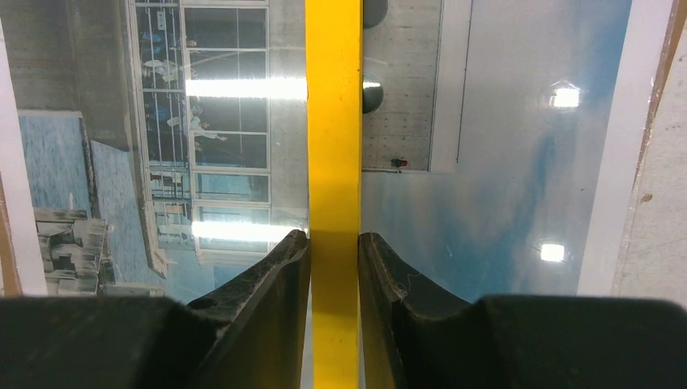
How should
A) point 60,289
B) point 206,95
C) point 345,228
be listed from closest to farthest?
1. point 345,228
2. point 206,95
3. point 60,289

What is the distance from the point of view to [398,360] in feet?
0.18

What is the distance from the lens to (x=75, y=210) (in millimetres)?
178

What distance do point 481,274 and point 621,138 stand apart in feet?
0.28

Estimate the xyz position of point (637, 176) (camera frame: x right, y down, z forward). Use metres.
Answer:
(0.131, -0.008, 0.153)

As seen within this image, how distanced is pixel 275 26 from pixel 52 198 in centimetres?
14.3

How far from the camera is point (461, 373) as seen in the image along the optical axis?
3.7 cm

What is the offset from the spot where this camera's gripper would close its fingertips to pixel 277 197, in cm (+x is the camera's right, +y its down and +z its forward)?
(-2.7, -1.7, 1.7)

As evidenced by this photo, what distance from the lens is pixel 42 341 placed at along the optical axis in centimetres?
3.1

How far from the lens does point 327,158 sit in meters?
0.13

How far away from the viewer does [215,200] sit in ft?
0.56

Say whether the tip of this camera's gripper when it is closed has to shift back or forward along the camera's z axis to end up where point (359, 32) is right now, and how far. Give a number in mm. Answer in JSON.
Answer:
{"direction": "back", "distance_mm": 31}

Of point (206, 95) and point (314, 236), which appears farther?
point (206, 95)

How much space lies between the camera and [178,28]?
0.15m

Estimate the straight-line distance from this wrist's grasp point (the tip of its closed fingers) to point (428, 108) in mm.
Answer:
69

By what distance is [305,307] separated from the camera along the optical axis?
122 mm

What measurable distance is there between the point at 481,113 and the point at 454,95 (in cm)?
1.5

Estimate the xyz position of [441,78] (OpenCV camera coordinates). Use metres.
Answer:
(0.043, -0.049, 0.150)

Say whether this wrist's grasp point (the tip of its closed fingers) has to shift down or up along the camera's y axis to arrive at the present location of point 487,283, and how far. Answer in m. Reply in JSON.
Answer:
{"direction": "down", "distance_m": 0.025}

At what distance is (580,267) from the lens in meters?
0.16

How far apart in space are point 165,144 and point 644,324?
0.581 feet

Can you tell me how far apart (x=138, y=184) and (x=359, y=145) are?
116 mm

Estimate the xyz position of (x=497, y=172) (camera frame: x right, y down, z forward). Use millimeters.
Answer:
(70, -10, 157)

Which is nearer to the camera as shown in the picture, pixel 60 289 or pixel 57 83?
pixel 57 83

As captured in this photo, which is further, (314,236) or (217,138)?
(217,138)

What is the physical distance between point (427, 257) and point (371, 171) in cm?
4.9

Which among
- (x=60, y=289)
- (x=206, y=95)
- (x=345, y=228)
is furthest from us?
(x=60, y=289)
